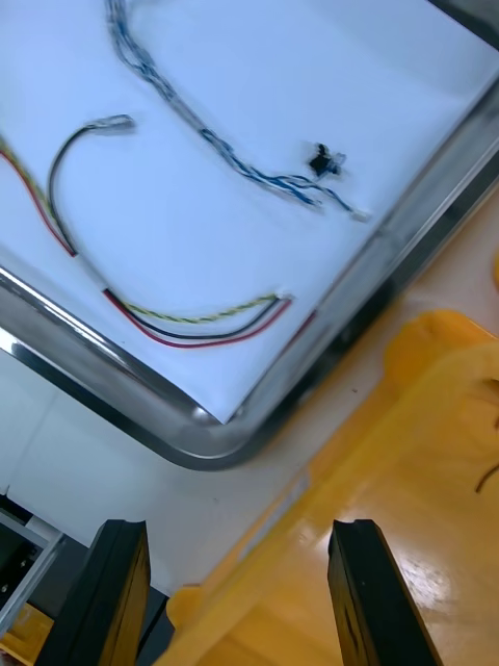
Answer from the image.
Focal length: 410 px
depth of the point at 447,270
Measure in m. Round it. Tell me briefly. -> The point at 447,270 sits 0.20 meters from the camera.
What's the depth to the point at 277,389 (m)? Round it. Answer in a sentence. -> The distance between the lens and the point at 277,389 is 0.22 meters.
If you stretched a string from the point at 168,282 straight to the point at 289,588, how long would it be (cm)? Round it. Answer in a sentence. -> In the real scene, the point at 168,282 and the point at 289,588 are separated by 22 centimeters, point to point.
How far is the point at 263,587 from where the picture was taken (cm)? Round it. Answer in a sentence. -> Along the camera's viewing axis, the point at 263,587 is 19 centimeters out.
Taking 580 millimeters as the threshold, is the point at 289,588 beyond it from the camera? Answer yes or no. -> no
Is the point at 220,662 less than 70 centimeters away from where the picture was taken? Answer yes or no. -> yes
